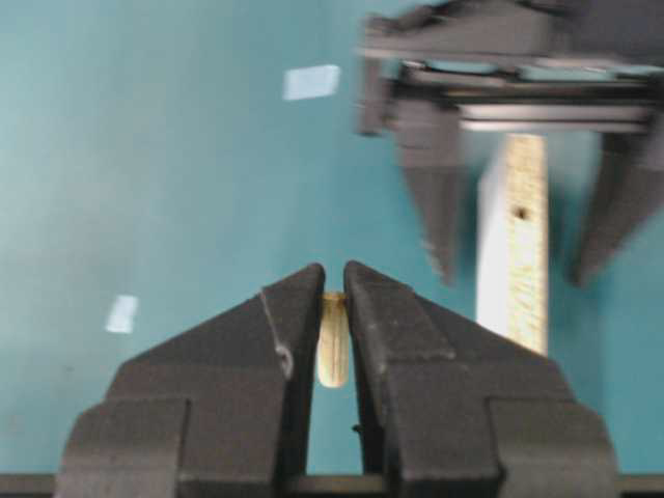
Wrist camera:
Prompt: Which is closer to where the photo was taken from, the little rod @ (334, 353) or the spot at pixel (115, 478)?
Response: The spot at pixel (115, 478).

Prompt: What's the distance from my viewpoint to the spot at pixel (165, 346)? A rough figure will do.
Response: ~10 cm.

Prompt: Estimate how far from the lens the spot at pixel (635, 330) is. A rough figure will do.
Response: ~30 cm.

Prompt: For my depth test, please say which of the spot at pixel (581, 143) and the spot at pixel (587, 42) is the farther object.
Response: The spot at pixel (581, 143).

